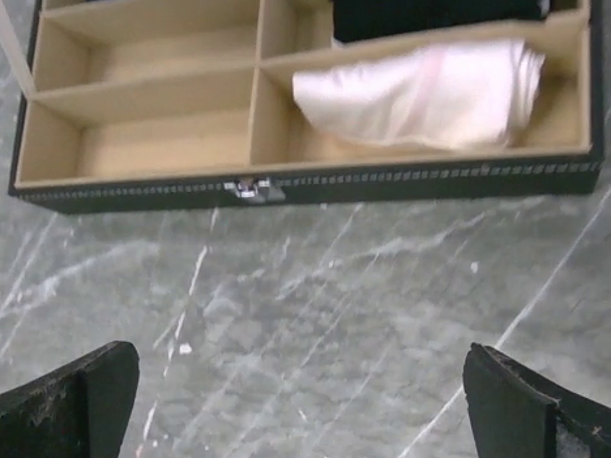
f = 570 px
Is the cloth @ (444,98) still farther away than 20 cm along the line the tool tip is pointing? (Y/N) N
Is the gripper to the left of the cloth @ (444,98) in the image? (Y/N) Y
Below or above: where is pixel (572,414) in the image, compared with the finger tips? below
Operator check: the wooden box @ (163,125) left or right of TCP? left
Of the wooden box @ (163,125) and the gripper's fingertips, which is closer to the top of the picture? the wooden box @ (163,125)
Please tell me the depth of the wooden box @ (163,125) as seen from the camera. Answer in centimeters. 37.2
